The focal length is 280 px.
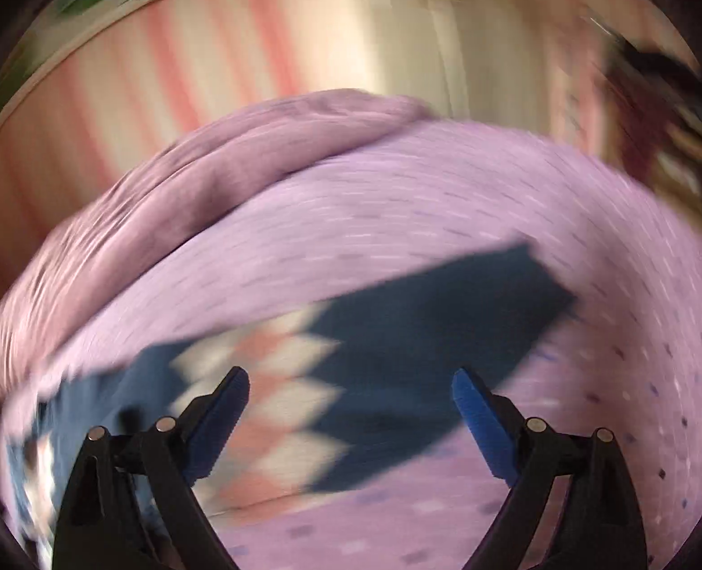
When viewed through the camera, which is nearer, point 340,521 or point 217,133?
point 340,521

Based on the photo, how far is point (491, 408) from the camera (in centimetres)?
7.7

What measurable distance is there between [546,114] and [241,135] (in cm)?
189.8

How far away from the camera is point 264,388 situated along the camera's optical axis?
0.195 metres

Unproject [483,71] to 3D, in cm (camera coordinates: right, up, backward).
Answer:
(62.1, 100.4, -90.1)

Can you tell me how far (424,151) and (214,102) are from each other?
1142mm

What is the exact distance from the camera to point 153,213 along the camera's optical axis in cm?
40.3

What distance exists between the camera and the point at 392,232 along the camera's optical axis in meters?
0.303

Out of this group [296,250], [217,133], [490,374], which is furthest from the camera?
[217,133]

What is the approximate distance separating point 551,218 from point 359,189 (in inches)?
10.71

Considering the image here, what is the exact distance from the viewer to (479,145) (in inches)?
17.47

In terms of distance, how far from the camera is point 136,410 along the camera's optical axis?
0.610 ft

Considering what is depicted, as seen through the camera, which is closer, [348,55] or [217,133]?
[217,133]

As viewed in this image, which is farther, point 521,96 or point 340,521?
point 521,96

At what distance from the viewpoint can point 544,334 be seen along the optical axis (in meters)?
0.173

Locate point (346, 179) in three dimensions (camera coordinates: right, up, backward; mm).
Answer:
(-8, 177, -441)

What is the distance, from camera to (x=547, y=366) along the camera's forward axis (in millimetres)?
157

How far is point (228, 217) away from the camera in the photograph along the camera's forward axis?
47.2 cm

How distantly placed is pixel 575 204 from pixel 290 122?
58.2 cm

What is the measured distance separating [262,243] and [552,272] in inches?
13.63

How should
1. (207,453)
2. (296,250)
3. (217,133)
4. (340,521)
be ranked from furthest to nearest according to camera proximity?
1. (217,133)
2. (296,250)
3. (340,521)
4. (207,453)

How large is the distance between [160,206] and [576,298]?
0.610 metres

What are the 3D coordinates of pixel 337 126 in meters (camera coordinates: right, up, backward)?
(-0.028, 0.336, -0.520)
